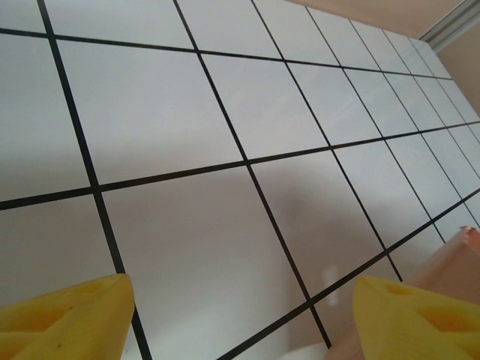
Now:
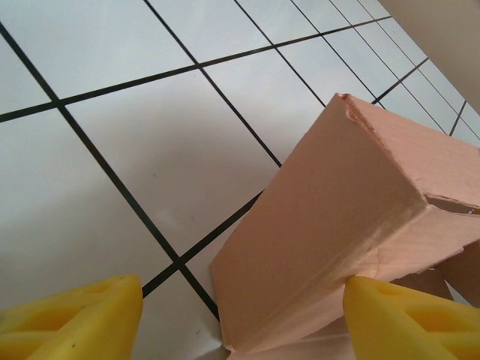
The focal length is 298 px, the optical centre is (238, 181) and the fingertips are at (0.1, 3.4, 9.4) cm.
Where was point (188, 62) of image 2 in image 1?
[324, 144]
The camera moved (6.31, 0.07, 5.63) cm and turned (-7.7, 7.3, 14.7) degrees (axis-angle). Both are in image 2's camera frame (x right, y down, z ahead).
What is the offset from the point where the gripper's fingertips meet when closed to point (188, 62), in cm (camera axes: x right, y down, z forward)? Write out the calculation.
Match in image 1: (324, 144)
Lens distortion: small
Corrected for the turn = (324, 144) rotated by (7.7, -7.3, -14.7) degrees = (269, 88)
Shift in x = 269 - 188 = 81 px
Pixels from centre = 269 - 238 = 31 px
Depth = (focal length × move right - pixels from centre × move ahead) / shift = (298 × 6.31 - 31 × 5.63) / 81 = (1880.38 - 174.53) / 81 = 1705.85 / 81 = 21.1 cm
Right of the camera = (x - centre x) × depth / focal length = (188 - 238) × 21.1 / 298 = -3.5 cm
Down from the camera = (y - centre y) × depth / focal length = (62 - 181) × 21.1 / 298 = -8.4 cm
Offset = (right, down, depth) - fingertips = (-3.5, -8.4, 21.1) - (0.1, 3.4, 9.4) = (-3.6, -11.8, 11.7) cm
Between the fingers? no
